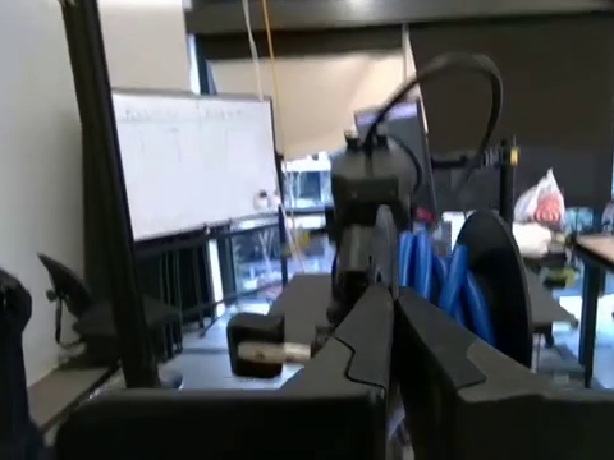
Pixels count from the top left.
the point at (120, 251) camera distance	2 feet
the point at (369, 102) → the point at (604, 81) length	6 feet
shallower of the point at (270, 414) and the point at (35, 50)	the point at (270, 414)
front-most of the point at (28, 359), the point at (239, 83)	the point at (28, 359)
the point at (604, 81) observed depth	10 feet
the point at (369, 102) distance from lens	11 feet
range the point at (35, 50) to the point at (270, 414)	11 feet
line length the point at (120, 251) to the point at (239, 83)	10 feet
